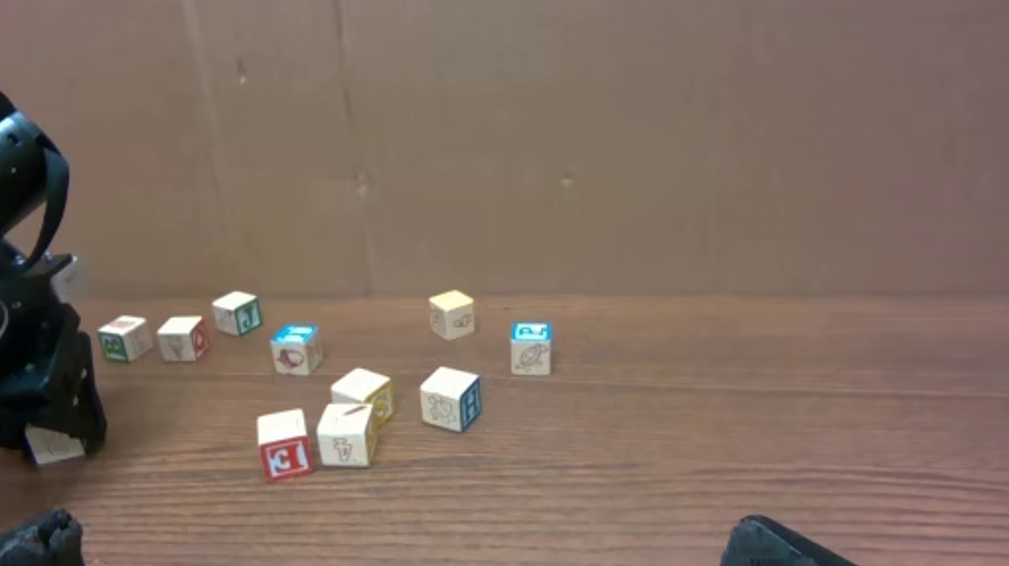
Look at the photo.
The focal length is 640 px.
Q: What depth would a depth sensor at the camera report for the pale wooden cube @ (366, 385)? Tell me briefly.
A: The camera is 43.4 cm from the pale wooden cube @ (366, 385).
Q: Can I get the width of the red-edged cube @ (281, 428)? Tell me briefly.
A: roughly 3.0 cm
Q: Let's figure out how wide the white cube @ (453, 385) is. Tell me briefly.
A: Probably around 4.1 cm.
